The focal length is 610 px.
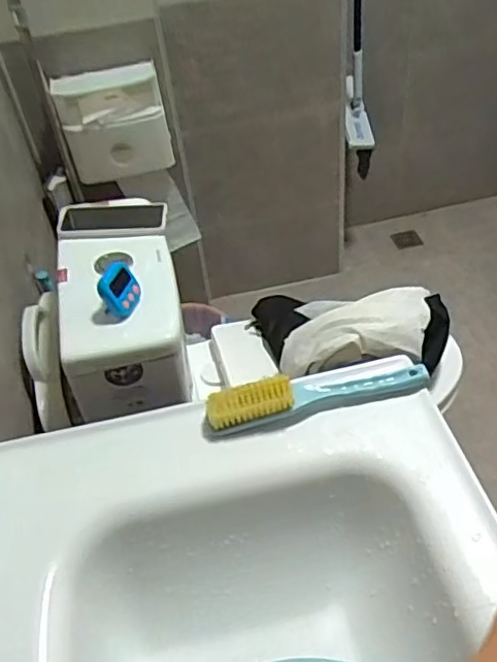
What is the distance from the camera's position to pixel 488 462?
152.7 cm

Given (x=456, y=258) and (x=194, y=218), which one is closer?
(x=194, y=218)

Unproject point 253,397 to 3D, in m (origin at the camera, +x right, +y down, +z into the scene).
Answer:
(0.005, 0.066, 0.600)

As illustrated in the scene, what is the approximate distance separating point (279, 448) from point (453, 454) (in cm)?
16.8

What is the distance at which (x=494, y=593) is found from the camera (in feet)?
1.518

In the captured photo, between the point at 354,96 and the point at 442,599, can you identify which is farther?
the point at 354,96

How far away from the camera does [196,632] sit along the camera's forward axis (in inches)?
22.97

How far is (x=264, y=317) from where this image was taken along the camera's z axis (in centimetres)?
120.8

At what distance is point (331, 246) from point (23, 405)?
1.483m

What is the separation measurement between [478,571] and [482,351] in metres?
1.411

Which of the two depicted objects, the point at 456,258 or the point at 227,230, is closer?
the point at 227,230

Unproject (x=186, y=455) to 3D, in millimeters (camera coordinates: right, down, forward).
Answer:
(-62, 124, 602)

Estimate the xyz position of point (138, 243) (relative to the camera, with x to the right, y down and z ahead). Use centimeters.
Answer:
(-16.6, -13.1, 93.7)

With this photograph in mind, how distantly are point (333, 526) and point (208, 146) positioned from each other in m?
1.302

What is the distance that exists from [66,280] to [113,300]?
4.67 inches

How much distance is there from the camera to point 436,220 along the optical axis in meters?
2.383

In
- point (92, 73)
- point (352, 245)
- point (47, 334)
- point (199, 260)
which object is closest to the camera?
point (47, 334)

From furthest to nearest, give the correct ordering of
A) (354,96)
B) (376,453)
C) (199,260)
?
(354,96), (199,260), (376,453)

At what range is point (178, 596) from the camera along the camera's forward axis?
584 mm

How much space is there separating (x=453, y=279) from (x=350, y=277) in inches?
13.69

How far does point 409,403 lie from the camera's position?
0.628 meters

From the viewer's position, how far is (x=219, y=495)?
57.8 centimetres

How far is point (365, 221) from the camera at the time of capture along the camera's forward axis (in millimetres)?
2307
